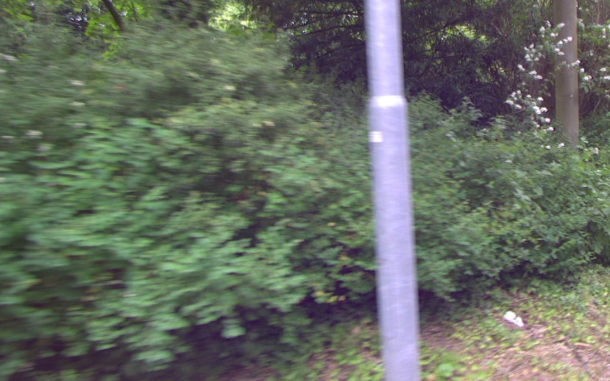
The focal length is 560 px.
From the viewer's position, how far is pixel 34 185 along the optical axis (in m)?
3.07

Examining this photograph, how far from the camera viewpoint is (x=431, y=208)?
13.6 feet

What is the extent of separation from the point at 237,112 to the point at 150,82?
55cm

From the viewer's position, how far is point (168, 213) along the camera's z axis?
3164 mm

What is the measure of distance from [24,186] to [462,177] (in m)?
3.28

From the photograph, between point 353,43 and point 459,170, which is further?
point 353,43

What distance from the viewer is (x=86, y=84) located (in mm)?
3485

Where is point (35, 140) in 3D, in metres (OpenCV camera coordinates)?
(-1.50, -0.28, 3.38)

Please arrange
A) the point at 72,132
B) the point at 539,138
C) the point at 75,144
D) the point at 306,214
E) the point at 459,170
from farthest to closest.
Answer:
the point at 539,138
the point at 459,170
the point at 306,214
the point at 72,132
the point at 75,144

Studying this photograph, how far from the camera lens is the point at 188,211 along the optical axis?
3.12 m

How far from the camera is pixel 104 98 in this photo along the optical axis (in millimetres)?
3583

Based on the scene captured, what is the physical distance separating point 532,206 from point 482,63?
8.26 meters

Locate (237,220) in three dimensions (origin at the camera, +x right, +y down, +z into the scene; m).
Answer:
(-0.37, 0.16, 3.21)

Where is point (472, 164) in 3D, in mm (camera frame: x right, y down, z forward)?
(1389, -205, 4461)

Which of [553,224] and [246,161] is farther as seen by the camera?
[553,224]

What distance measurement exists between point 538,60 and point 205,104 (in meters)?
4.88

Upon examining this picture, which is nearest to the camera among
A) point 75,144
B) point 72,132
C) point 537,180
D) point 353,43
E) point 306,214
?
point 75,144

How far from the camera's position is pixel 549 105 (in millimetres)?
7366

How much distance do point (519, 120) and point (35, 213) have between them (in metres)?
6.10

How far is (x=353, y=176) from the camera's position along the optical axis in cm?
453

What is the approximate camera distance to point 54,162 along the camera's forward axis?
3.05 m

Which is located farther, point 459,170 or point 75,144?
point 459,170

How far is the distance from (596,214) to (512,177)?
1017 mm
